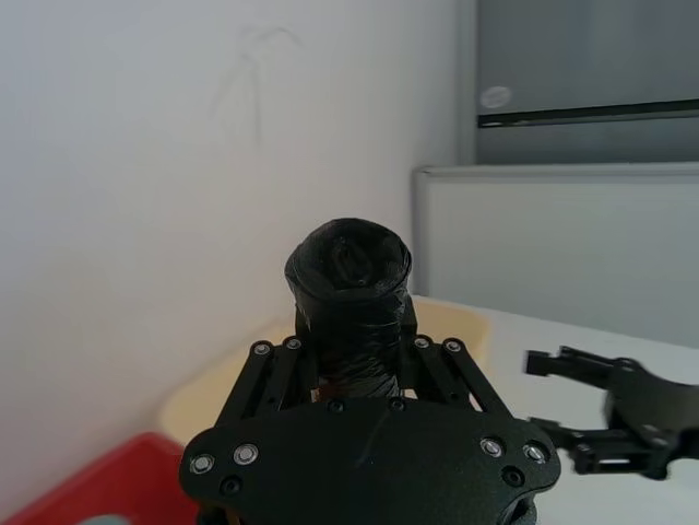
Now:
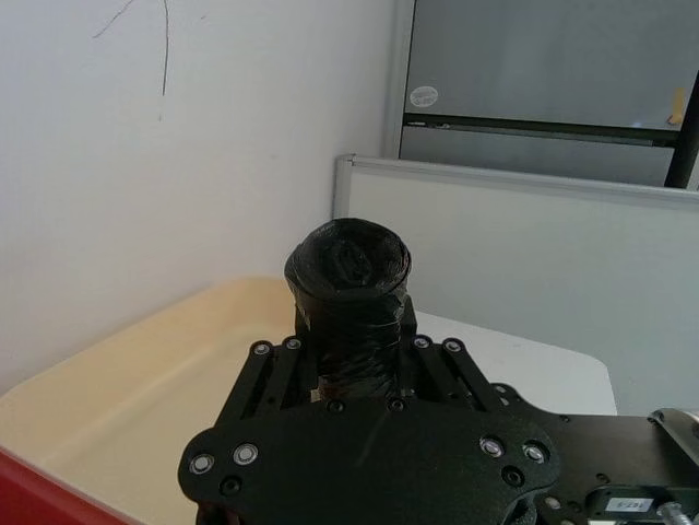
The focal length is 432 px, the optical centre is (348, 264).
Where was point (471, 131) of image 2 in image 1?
[550, 123]
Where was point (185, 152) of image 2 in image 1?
[282, 198]
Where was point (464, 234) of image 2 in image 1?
[550, 231]
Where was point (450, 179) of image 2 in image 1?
[529, 179]
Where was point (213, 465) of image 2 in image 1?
on the gripper
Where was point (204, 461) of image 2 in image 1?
on the gripper
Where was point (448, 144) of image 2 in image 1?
[527, 140]
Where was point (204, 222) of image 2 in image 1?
hidden
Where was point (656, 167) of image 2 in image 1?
out of view
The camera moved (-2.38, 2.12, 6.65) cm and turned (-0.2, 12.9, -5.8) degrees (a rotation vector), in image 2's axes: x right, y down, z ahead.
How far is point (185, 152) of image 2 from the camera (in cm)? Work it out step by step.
Same point in image 1: (282, 198)
Lens distortion: small
Without the rotation = (282, 198) rotated by (0.2, -12.9, 5.8) degrees = (185, 181)
Parallax in y = 181 - 152 = 29 px
Pixels from centre = 181 - 264 = -83 px
Depth = (focal length * move down - pixels from centre * move ahead) / parallax = (432 * 2.12 - (-83) * 6.65) / 29 = (915.84 - (-551.95)) / 29 = 1467.79 / 29 = 50.6 cm
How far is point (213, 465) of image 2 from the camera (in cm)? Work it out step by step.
Same point in image 1: it moves with the camera, so can't triangulate
Estimated depth ~ 11.7 cm
